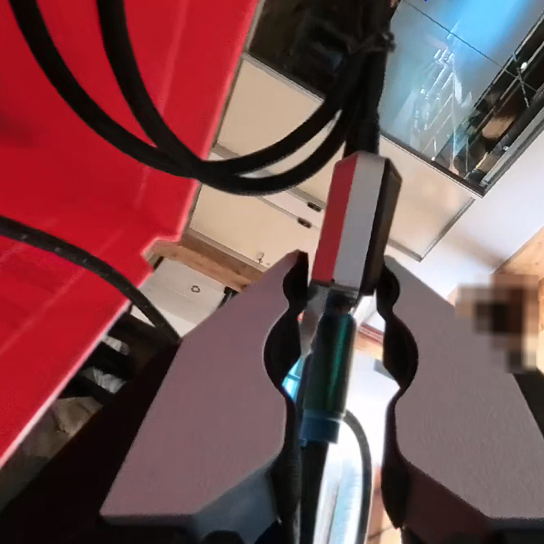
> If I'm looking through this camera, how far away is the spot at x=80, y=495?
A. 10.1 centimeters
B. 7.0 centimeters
B. 7.0 centimeters
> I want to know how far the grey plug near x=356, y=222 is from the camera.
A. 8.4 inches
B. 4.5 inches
B. 4.5 inches
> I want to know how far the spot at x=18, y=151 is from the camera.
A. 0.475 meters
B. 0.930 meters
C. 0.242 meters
C. 0.242 meters
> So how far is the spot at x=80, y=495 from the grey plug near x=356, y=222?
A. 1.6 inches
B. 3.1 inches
B. 3.1 inches
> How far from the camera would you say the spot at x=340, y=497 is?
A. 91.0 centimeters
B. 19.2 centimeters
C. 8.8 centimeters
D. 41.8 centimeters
D. 41.8 centimeters
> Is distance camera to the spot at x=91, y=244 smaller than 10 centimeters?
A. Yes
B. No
B. No
